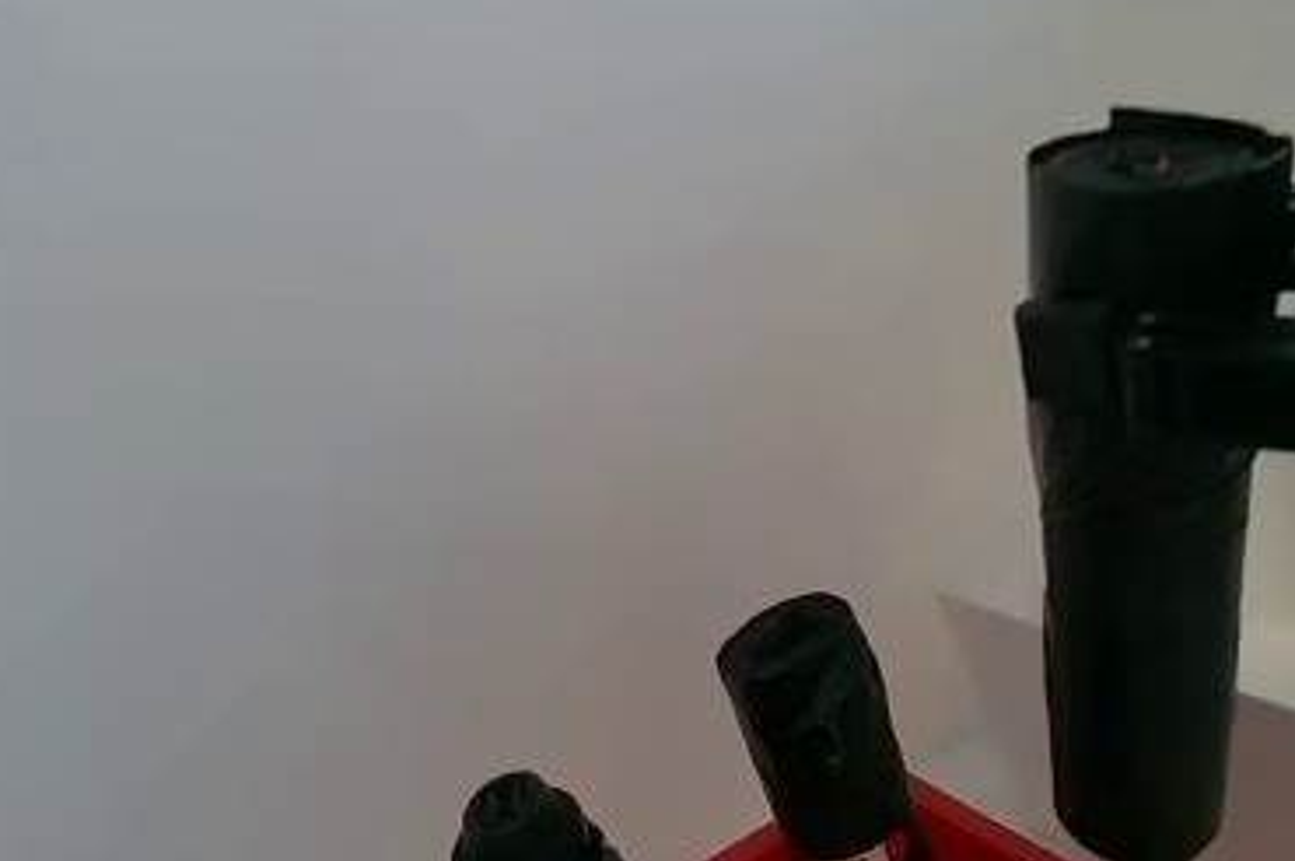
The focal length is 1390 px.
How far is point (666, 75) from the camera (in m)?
0.518
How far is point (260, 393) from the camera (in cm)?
47.0
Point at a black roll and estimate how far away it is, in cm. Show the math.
Position in the image: (799, 670)
Endpoints: (796, 856), (910, 813)
Span in the image = √((910 - 796)² + (856 - 813)²) = 122 px
Real span ≈ 3.7 cm
Distance = focal length · real span / span in the image = 1390 · 3.7 / 122 = 42.2 cm
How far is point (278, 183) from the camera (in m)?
0.461
